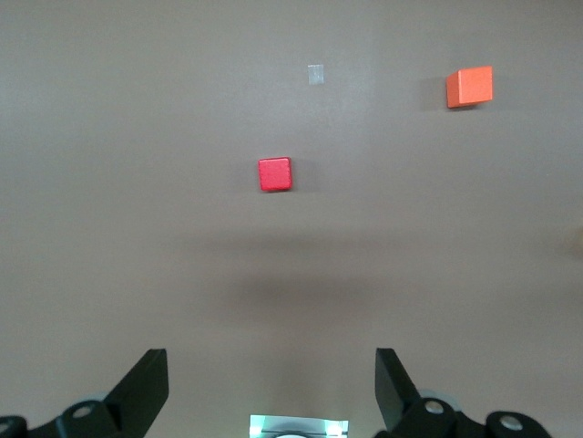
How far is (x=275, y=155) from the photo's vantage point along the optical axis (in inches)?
23.67

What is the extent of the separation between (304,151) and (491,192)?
0.328 metres

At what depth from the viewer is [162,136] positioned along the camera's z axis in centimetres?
60.0

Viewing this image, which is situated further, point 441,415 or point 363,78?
point 363,78

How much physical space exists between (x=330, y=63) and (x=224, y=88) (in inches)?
6.99

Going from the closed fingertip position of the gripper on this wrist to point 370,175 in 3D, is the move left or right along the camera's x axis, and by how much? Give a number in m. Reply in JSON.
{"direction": "right", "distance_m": 0.140}

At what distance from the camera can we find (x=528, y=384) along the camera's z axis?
674 millimetres

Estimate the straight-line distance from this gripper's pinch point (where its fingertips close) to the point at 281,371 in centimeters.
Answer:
56.7

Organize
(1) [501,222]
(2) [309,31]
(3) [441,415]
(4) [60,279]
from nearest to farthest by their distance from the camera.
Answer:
1. (3) [441,415]
2. (2) [309,31]
3. (1) [501,222]
4. (4) [60,279]

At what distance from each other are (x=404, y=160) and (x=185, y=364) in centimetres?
56.0

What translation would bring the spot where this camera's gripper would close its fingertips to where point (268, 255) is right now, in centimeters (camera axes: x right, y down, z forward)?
(-3.6, -0.5, 47.3)

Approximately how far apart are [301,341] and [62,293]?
46.2cm

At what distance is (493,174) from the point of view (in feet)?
1.960

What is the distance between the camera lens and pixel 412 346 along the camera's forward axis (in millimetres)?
665

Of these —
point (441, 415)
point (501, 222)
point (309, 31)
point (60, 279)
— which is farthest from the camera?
point (60, 279)

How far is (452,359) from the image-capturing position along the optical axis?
668 millimetres

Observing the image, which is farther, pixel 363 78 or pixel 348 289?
pixel 348 289

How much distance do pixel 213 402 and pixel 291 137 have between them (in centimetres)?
53.8

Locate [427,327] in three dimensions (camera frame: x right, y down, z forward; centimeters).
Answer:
(24.9, 19.4, 65.6)

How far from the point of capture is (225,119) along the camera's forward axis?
1.940 feet

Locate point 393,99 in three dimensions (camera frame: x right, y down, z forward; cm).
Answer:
(16.2, -20.2, 57.8)

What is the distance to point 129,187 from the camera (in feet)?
2.031

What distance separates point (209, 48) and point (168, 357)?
56.6cm

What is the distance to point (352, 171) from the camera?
0.603m

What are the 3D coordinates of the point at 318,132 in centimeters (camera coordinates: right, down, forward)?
(4.0, -15.1, 59.2)

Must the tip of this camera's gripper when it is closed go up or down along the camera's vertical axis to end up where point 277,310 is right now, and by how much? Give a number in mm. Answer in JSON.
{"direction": "down", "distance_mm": 101}

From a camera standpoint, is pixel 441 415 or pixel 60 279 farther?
pixel 60 279
